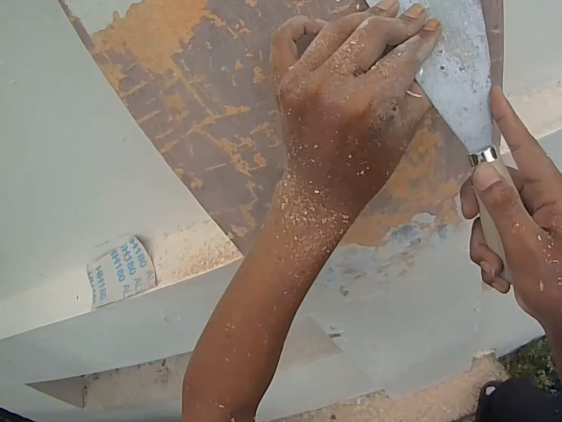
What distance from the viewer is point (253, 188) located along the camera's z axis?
31.9cm

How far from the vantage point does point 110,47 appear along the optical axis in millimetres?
211

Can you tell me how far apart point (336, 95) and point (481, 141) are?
9.5cm

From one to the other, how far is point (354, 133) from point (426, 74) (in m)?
0.07

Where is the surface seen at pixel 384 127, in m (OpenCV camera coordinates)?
(0.049, -0.040, 0.180)

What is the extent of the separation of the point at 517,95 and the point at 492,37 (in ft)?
0.52

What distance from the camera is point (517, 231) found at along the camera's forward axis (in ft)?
0.58

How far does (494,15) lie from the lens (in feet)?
0.72

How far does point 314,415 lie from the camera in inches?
47.45

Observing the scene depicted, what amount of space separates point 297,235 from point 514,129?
0.14 meters

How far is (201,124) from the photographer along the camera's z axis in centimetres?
26.6

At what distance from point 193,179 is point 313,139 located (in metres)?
0.14

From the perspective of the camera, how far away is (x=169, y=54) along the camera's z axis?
8.74 inches

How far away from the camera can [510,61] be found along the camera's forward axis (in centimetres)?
32.1

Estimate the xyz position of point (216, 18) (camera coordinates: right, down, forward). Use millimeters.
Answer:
(-42, -110, 208)

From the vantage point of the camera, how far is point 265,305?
267 millimetres

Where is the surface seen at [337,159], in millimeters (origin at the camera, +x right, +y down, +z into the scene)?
(29, -26, 197)
